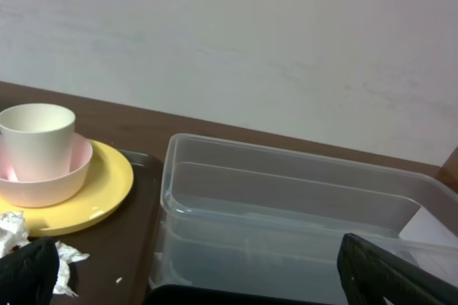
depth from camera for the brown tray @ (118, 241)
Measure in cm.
30
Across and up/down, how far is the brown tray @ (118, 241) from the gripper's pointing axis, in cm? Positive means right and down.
-8, 13
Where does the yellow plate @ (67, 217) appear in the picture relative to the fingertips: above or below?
above
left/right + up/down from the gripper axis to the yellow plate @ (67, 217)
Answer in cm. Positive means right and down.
-14, 12
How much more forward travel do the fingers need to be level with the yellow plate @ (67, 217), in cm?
18
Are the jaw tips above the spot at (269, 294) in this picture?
yes
